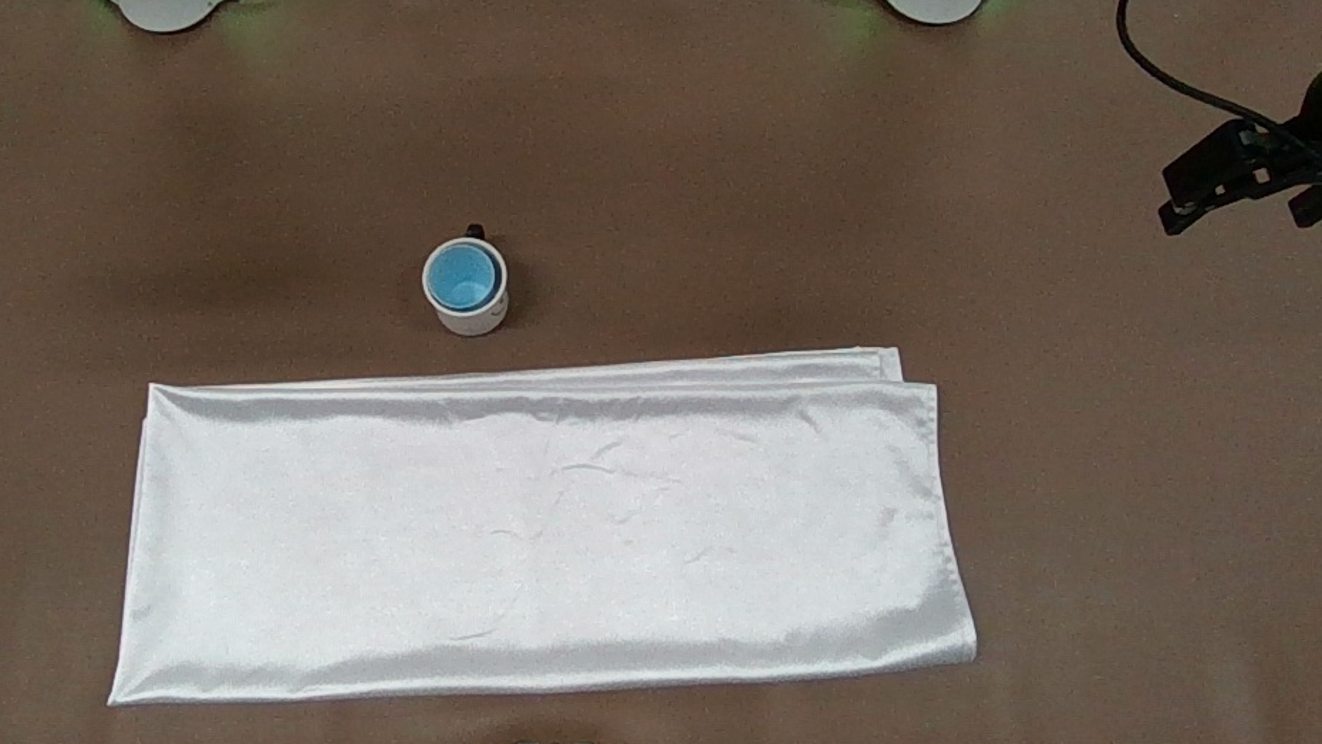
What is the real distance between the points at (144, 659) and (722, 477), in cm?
65.1
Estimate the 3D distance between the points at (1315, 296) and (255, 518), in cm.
127.3
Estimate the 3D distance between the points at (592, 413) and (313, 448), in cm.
32.2
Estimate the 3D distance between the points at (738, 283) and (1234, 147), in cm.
62.3
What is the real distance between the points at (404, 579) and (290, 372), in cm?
28.3
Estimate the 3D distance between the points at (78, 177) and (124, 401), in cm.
31.6
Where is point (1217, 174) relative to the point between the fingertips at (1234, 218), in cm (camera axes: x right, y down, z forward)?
-6.9, -1.7, -8.0
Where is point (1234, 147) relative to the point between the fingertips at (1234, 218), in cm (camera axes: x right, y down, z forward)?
-6.7, -3.1, -9.1
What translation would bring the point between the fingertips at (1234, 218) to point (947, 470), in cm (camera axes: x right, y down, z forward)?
-1.2, 23.5, 41.8
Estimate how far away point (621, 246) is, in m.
1.157
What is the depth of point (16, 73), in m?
1.262
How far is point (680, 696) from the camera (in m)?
0.970
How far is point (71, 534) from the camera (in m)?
1.053
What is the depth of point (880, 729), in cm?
96.4
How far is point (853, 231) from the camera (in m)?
1.158
